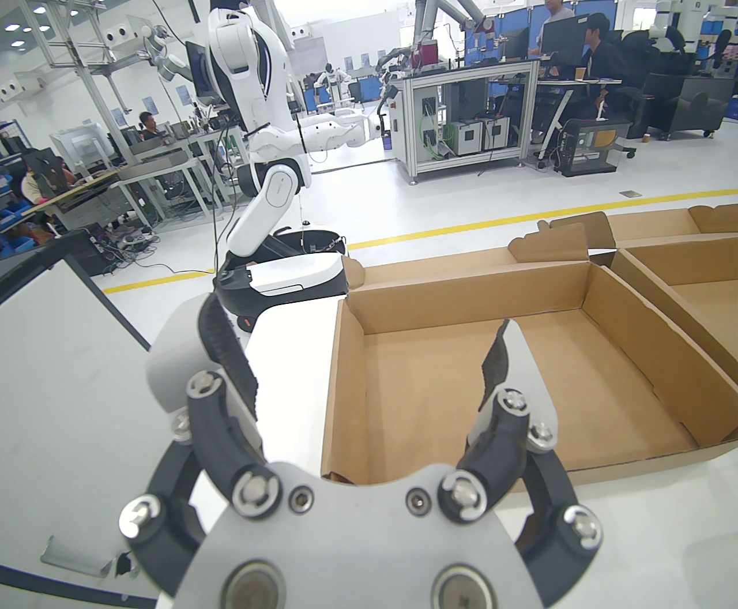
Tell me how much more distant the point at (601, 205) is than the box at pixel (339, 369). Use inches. 68.4
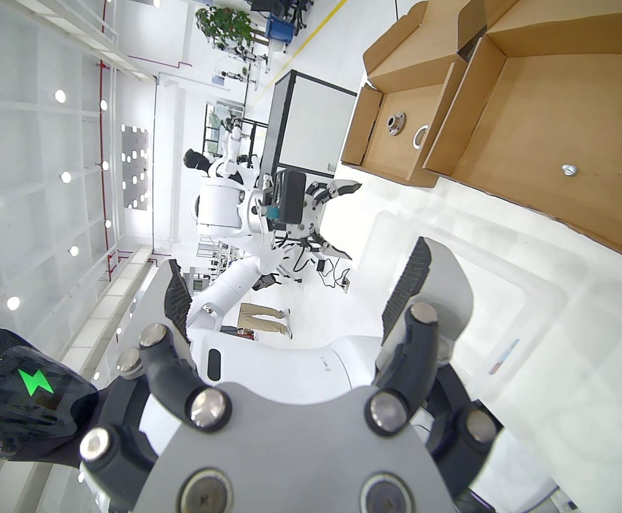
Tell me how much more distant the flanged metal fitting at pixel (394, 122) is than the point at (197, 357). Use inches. 6.8
